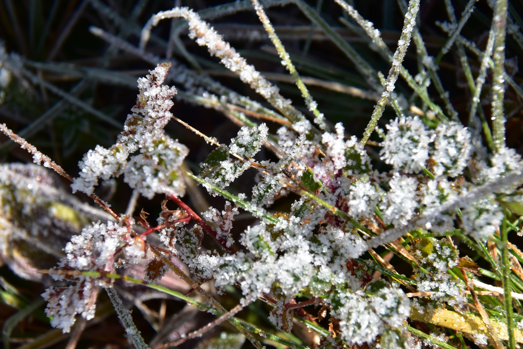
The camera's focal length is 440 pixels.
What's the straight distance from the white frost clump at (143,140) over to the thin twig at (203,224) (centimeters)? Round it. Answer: About 3 cm.
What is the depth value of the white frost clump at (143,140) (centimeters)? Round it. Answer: The camera is 12 cm from the white frost clump at (143,140).
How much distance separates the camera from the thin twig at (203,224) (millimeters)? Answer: It's about 129 mm away.
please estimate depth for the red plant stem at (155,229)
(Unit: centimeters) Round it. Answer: Roughly 12 cm.
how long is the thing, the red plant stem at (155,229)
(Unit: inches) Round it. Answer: close to 1 in
